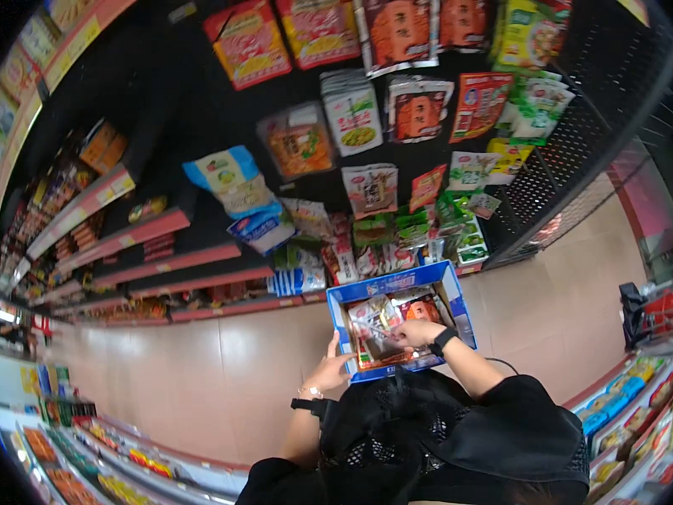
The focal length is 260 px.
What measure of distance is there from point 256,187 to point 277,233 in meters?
0.30

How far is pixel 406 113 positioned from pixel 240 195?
1.281 ft

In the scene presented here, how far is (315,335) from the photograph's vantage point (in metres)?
1.21

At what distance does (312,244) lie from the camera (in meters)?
1.20

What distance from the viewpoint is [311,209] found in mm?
655

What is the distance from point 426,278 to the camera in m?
0.63

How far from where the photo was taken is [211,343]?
1358 mm

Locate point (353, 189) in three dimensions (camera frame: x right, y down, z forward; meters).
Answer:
(0.045, -0.170, 0.683)

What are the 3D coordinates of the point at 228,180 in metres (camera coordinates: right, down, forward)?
(-0.222, -0.146, 0.482)

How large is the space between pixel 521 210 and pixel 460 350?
713 mm

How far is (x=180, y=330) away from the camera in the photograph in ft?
4.56

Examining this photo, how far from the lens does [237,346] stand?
1299 mm

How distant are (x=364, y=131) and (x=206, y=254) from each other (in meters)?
0.54

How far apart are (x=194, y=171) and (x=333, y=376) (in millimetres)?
499

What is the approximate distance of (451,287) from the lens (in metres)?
0.59

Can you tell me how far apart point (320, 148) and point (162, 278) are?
38.87 inches

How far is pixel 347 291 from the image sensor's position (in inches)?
25.56

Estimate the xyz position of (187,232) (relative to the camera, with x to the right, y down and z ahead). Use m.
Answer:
(-0.435, -0.057, 0.662)
